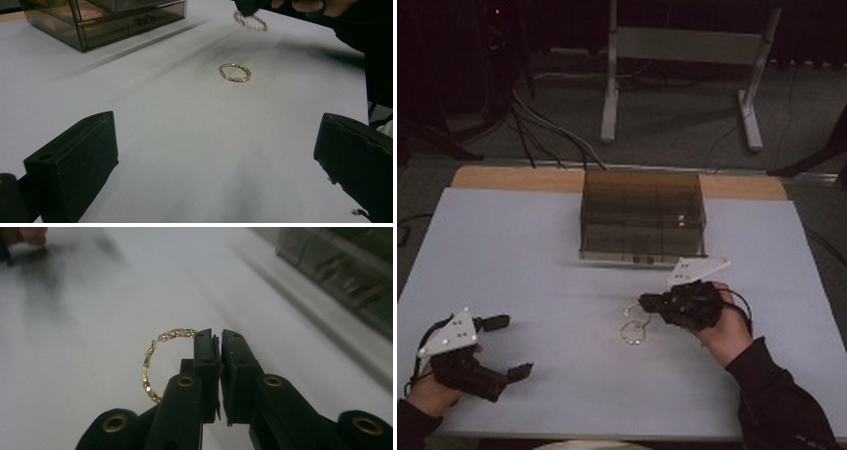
How far off is the surface at (239, 230) from whoever took this picture? In cm, please. Answer: 29.9
Determine whether the surface at (161, 346) is located at a distance greater than 48 centimetres from the camera. Answer: No
Which one is closer up, the surface at (68, 341) or the surface at (142, 264)? Answer: surface at (68, 341)
